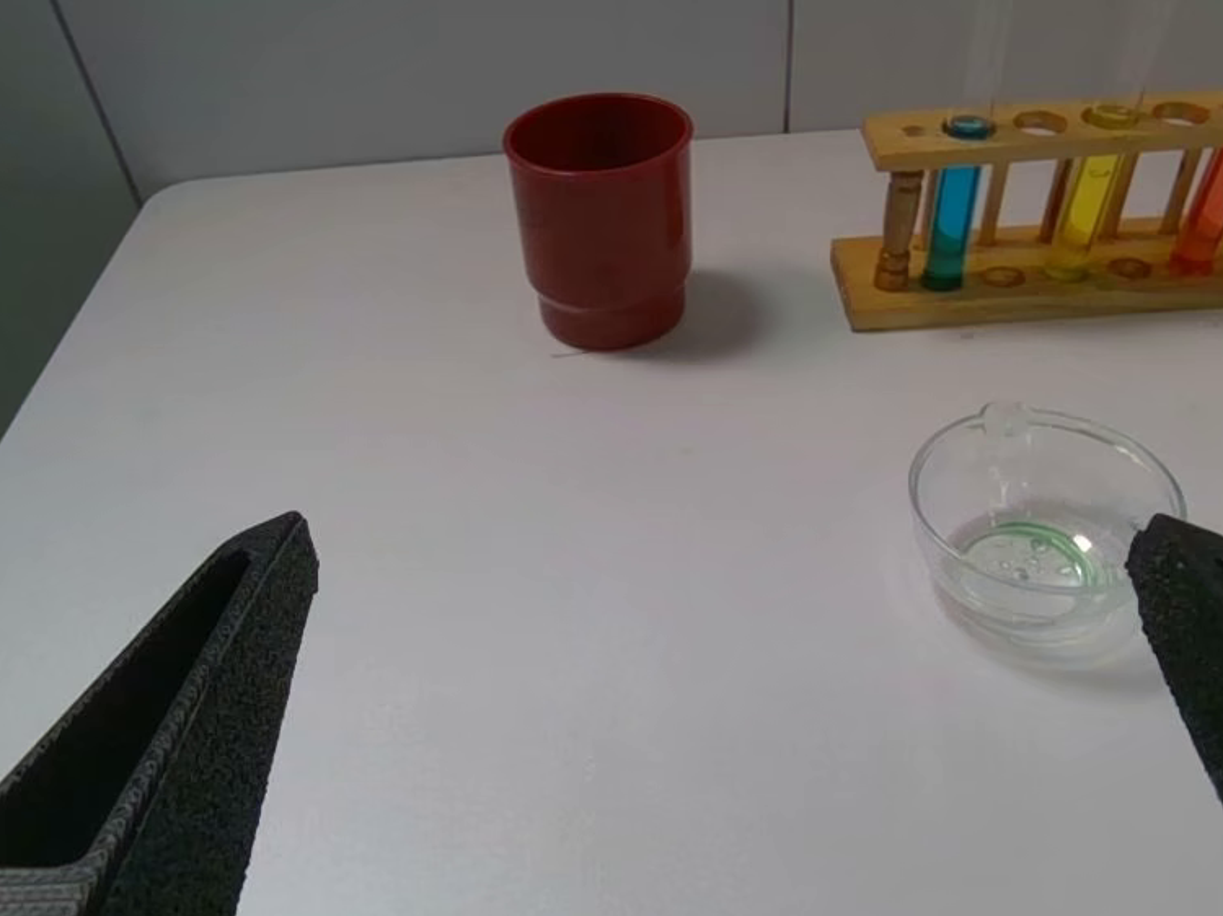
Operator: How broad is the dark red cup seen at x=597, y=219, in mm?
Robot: Approximately 76 millimeters
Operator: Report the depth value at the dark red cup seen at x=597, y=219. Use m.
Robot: Approximately 0.436 meters
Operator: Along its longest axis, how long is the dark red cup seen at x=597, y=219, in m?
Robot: Approximately 0.116 meters
